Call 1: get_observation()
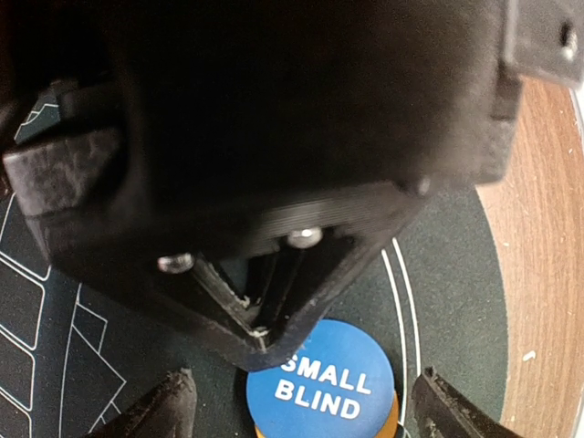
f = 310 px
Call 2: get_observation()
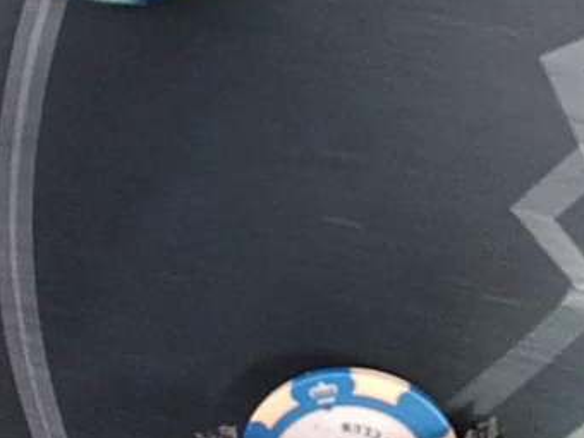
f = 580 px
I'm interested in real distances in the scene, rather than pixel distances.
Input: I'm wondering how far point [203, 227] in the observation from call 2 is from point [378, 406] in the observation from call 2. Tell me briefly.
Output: Around 4.7 centimetres, point to point.
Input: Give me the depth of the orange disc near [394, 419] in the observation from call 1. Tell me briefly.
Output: About 8.8 centimetres.
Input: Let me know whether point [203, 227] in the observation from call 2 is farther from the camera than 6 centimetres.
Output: yes
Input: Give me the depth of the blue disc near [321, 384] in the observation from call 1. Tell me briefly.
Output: Roughly 9.1 centimetres.
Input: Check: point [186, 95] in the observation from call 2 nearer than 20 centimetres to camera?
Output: yes
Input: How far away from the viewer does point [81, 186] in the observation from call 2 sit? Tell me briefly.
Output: That's 12.3 centimetres.
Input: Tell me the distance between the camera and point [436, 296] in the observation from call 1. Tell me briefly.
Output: Maybe 10.9 centimetres.
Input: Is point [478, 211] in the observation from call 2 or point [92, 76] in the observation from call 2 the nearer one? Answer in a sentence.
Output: It looks like point [478, 211] in the observation from call 2 is nearer.
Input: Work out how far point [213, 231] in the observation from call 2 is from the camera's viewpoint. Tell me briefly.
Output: It's roughly 11.1 centimetres from the lens.
